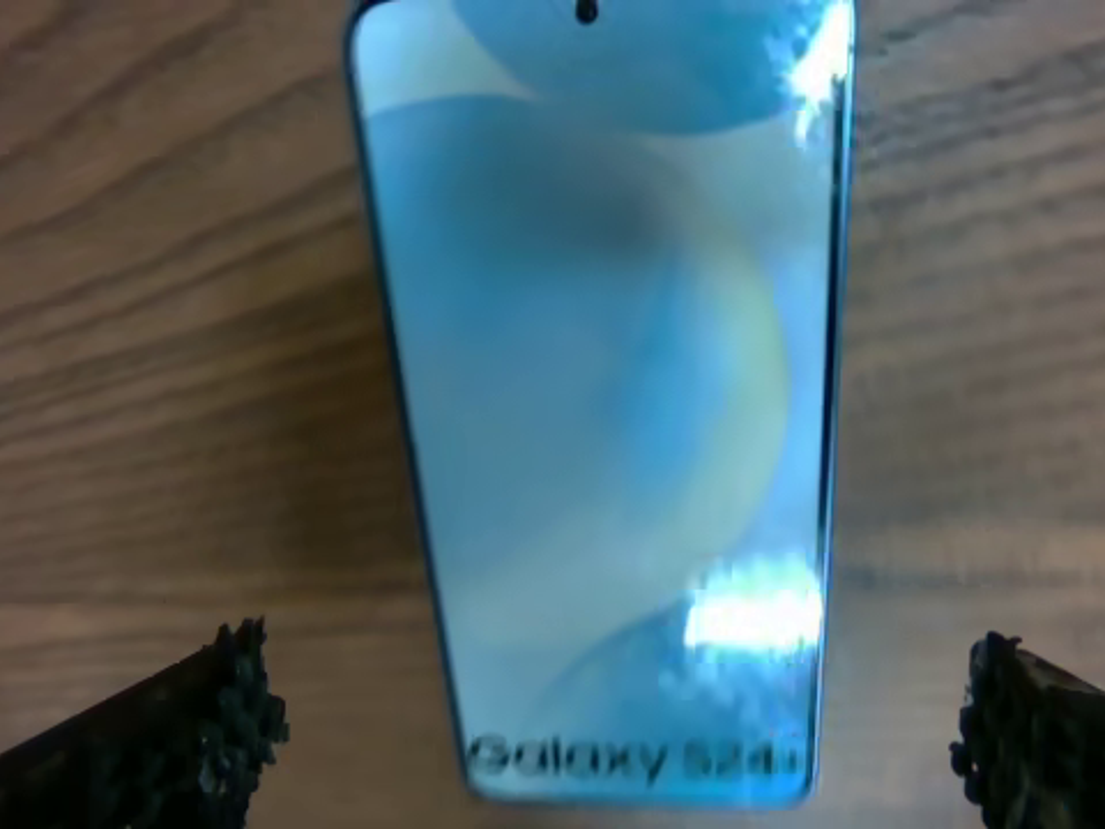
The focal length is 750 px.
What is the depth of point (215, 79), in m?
0.123
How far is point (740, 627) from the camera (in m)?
0.142
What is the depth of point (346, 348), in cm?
13.8
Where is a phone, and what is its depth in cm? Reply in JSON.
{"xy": [608, 148], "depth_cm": 11.3}
